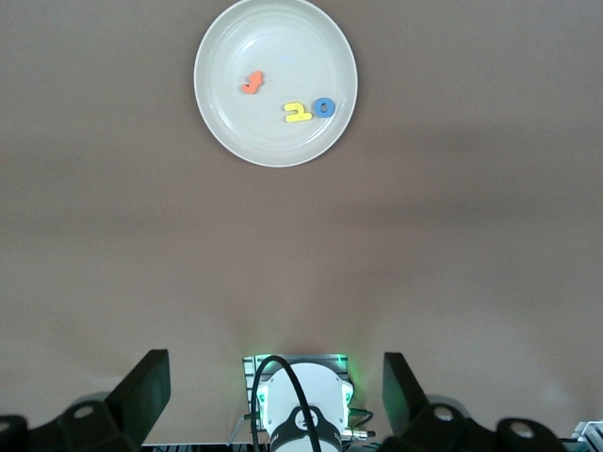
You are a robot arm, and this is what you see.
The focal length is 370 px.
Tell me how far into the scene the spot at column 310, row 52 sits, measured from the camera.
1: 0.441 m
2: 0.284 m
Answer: 1
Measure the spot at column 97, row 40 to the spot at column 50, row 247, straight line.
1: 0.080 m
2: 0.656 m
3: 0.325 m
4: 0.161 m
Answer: 3
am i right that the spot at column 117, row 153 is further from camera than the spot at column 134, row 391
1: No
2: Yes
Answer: 2
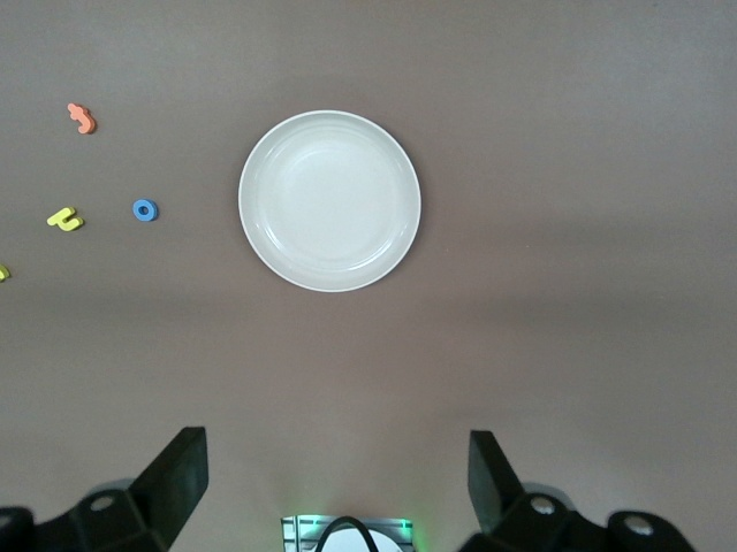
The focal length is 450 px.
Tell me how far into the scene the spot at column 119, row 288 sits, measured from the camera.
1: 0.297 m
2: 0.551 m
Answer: 2
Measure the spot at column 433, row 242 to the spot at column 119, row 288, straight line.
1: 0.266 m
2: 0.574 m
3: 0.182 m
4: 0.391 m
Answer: 4
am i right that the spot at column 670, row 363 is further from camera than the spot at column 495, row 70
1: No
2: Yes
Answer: 2
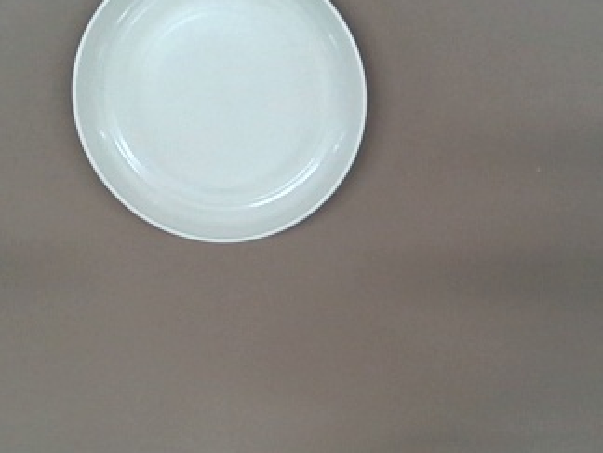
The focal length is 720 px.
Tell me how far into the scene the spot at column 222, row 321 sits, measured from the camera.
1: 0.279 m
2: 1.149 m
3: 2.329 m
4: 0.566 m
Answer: 4
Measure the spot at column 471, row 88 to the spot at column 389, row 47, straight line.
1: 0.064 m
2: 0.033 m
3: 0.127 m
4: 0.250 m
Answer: 1
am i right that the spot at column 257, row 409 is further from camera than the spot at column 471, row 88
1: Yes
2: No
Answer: 1
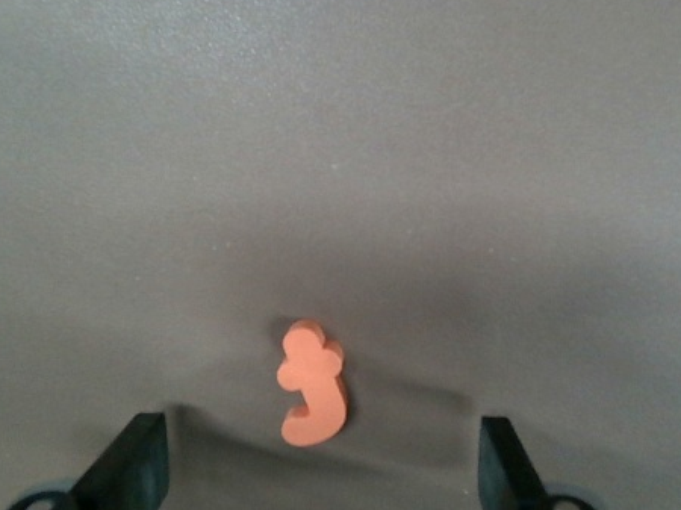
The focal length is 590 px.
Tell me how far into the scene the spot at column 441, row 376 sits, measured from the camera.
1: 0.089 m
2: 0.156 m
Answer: 2
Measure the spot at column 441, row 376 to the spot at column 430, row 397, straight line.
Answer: 0.006 m
